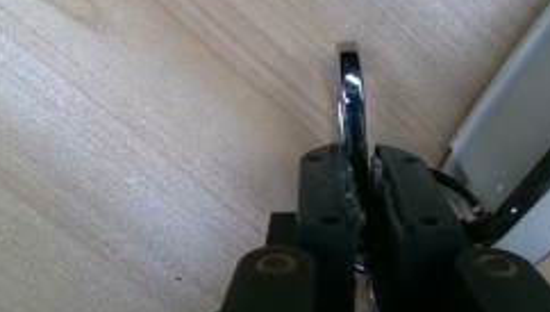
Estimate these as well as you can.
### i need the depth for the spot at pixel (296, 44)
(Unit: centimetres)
11.0 centimeters

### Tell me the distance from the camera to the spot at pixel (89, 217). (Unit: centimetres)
11.6 centimeters

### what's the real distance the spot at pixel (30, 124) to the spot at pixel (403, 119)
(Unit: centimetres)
8.3 centimeters

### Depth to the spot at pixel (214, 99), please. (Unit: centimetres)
11.2 centimeters

